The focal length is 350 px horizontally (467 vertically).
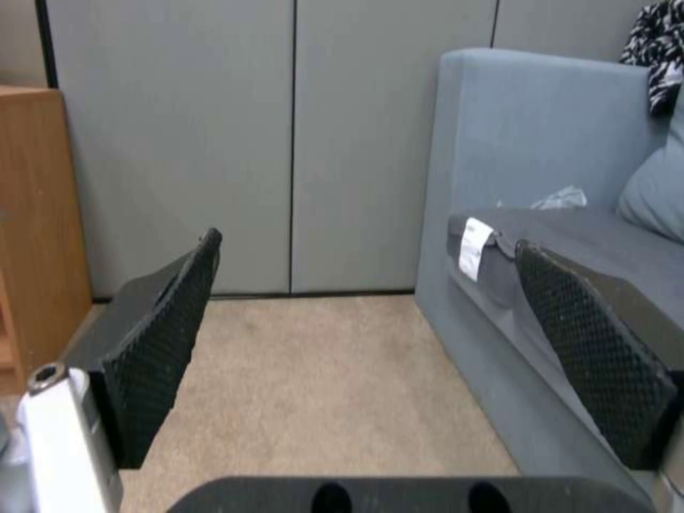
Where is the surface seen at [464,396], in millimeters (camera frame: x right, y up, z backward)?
(275, -241, -783)

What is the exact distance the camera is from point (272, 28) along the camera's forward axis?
88.9 cm

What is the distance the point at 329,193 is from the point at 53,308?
703 millimetres

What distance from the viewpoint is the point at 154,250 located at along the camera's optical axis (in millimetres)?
969

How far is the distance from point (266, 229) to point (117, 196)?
1.288 feet

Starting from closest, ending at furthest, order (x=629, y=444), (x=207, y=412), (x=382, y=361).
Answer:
(x=629, y=444), (x=207, y=412), (x=382, y=361)

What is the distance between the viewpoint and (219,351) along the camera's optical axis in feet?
2.783

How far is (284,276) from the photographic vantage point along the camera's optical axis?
3.507 feet

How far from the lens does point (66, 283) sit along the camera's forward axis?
32.70 inches

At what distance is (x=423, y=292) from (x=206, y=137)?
70.3 cm

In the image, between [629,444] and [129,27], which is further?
[129,27]

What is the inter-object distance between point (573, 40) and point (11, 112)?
1.421 m

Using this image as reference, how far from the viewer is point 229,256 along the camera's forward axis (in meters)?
1.025

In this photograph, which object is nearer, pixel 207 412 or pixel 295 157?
pixel 207 412

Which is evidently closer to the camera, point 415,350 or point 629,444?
point 629,444

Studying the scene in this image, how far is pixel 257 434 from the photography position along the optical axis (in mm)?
655

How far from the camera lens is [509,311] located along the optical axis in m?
0.600

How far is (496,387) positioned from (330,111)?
0.665 meters

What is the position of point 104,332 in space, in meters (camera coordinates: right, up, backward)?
(-0.057, -0.014, -0.082)

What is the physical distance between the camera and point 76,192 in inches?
34.95

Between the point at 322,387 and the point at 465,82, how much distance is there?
638 millimetres

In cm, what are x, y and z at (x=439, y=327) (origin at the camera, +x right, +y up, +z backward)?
(26.4, -15.0, -95.1)

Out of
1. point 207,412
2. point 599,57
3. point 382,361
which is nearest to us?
point 207,412
